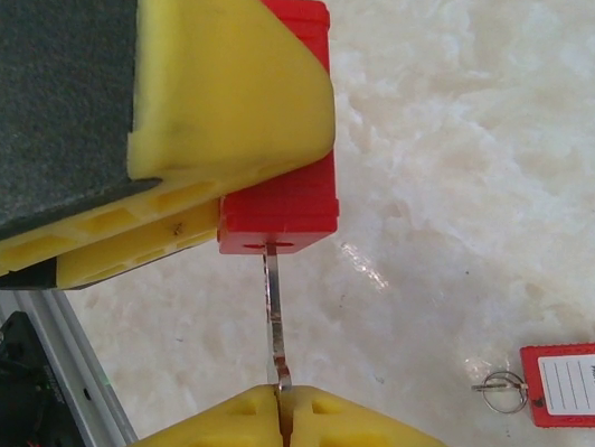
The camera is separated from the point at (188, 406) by 0.320 metres.
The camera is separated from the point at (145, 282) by 0.375 metres.
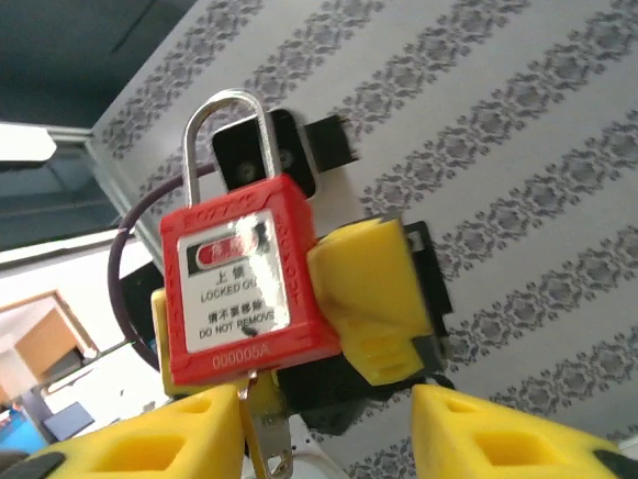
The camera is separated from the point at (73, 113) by 3.767 metres.
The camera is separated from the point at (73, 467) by 0.061 metres.
